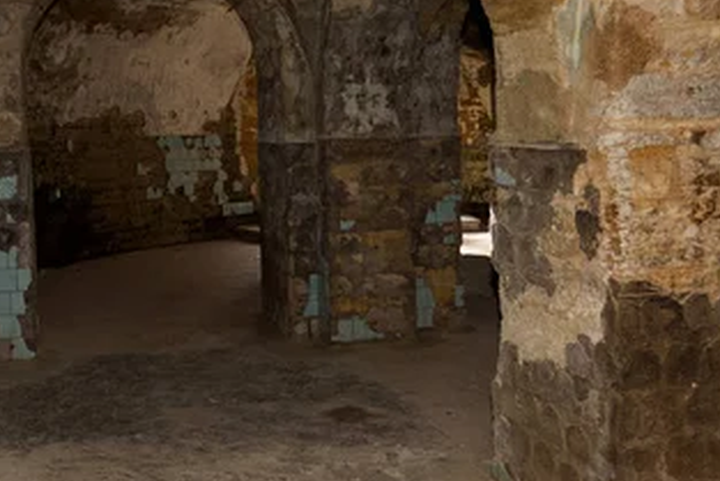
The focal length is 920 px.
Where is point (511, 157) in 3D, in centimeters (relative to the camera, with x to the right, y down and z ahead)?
(62, -35, 390)

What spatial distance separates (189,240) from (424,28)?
6.38 m

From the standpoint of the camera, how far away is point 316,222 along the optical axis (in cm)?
709

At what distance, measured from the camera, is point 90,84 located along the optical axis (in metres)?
10.8

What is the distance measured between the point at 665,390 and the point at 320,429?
7.23 feet

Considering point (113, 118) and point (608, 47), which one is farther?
point (113, 118)

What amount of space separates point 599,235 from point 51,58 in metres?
8.25

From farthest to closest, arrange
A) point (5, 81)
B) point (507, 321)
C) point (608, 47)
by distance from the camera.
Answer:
point (5, 81) > point (507, 321) > point (608, 47)

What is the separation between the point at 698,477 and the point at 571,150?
123 cm

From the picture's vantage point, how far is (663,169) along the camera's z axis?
3.39m

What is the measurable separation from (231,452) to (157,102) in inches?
308

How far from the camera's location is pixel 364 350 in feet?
22.5

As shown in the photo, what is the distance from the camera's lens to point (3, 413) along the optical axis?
533 centimetres

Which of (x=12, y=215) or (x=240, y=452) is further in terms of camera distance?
(x=12, y=215)

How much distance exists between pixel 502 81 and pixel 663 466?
5.14 ft

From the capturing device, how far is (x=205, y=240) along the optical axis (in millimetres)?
12633

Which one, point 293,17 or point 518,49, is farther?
point 293,17

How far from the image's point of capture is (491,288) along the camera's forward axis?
9.17 meters

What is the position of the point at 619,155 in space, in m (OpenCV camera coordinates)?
(0.89, -0.30, 3.34)

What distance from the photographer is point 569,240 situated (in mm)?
3580

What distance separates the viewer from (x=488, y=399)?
5.74 metres

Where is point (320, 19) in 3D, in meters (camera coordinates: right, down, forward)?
(-0.29, -1.64, 6.74)

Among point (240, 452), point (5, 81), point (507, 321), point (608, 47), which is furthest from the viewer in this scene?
point (5, 81)
